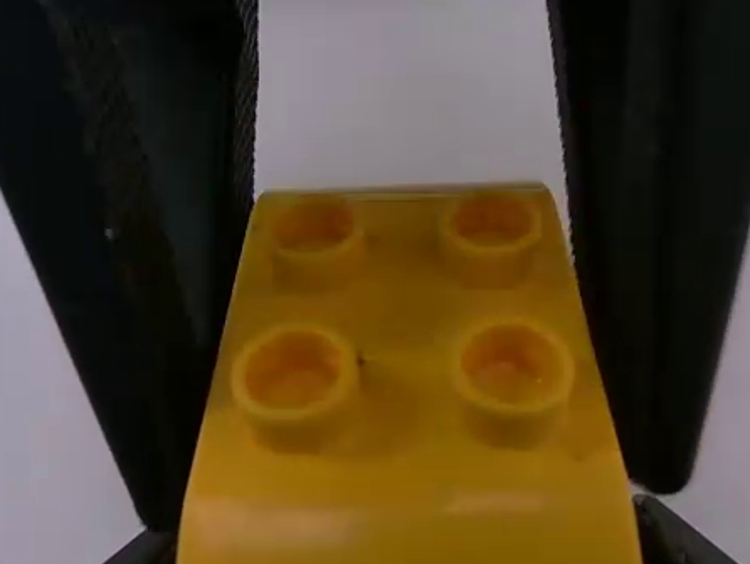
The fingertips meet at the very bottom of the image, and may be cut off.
Which way and how far, on each of its three axes, should the hand travel to reach the yellow block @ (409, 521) in cm?

Left by 0.1 centimeters, up by 3.2 centimeters, back by 2.9 centimeters.

